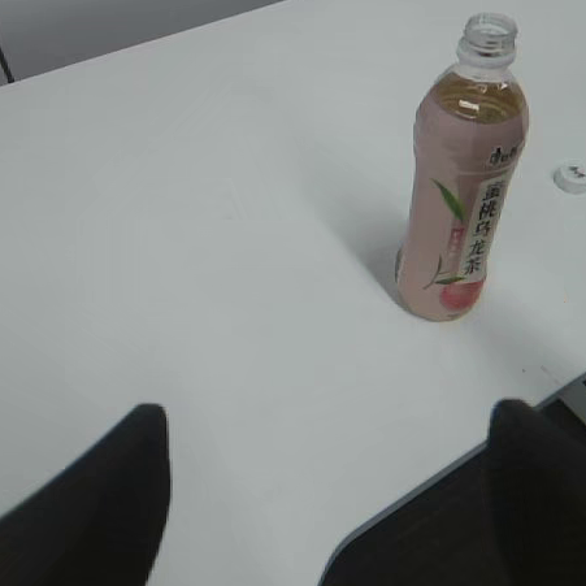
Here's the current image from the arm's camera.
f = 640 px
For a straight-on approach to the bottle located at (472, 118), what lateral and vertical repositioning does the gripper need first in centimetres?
right: 7.7 centimetres / up: 2.5 centimetres
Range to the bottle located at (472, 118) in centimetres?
33.1 centimetres
